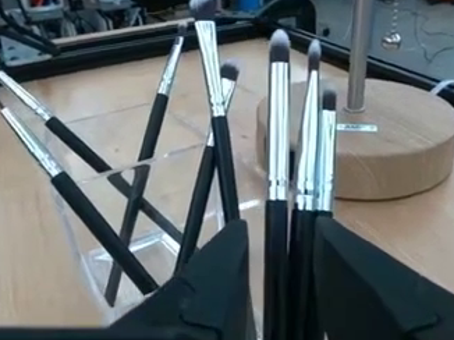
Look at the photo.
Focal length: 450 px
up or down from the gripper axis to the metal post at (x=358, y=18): Up.
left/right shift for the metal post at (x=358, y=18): 6.9 cm to the right.
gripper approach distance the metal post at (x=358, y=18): 20.7 cm.
